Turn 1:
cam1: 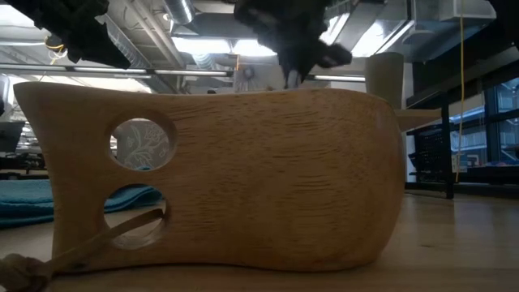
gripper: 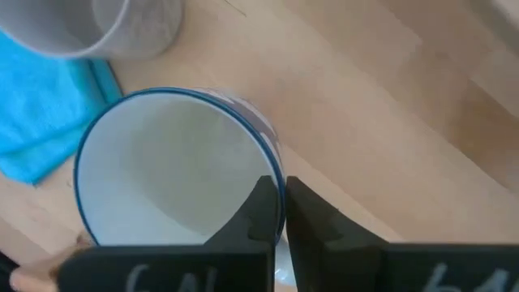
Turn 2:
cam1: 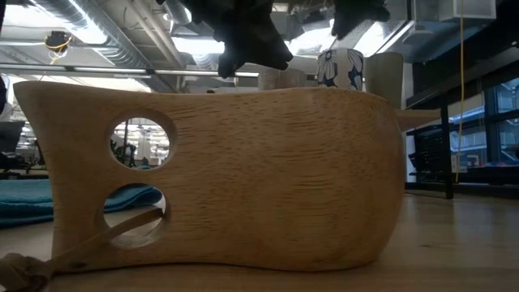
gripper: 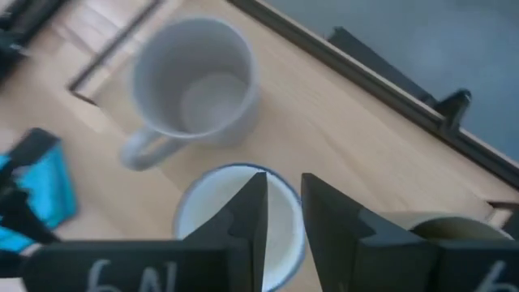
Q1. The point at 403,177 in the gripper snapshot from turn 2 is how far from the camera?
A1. 26.1 centimeters

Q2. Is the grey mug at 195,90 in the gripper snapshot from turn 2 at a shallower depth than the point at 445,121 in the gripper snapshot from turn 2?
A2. Yep

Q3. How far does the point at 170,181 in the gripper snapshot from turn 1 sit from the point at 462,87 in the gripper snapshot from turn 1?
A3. 23.6 centimeters

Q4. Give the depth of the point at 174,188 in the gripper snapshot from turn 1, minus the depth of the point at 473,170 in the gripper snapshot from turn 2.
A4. -24.9 centimeters

